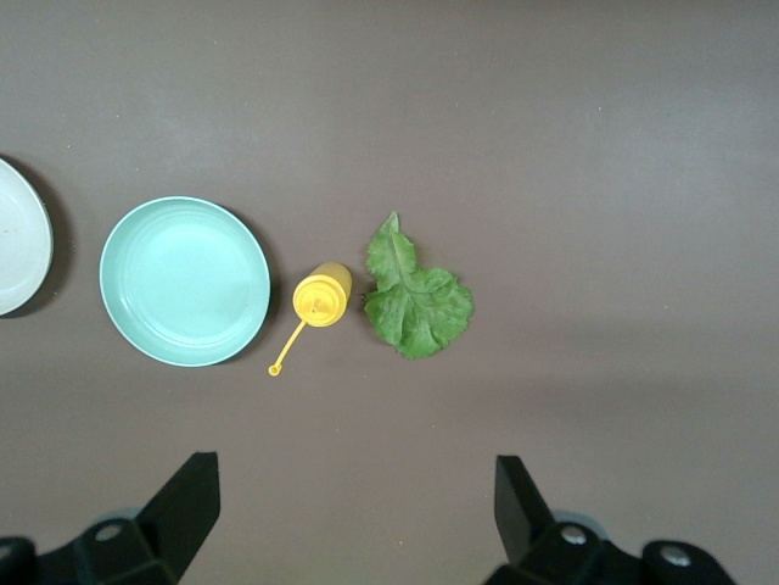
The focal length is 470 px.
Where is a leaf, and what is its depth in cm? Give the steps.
Location: (418, 307)
Endpoints: (367, 254), (450, 340)
Apparent span = √((450 − 367)² + (340 − 254)²) = 120 px
Physical span ≈ 14.1 cm
Distance = focal length × physical span ÷ apparent span = 470 × 14.1 ÷ 120 = 55.2 cm
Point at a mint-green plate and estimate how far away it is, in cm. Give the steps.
Location: (185, 279)
Endpoints: (100, 281), (269, 281)
Apparent span = 269 − 100 = 169 px
Physical span ≈ 19.8 cm
Distance = focal length × physical span ÷ apparent span = 470 × 19.8 ÷ 169 = 55.1 cm
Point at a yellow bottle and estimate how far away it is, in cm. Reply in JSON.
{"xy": [320, 297], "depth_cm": 41.0}
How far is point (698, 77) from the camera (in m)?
0.511
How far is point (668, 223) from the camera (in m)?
0.539
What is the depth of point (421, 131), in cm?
52.8
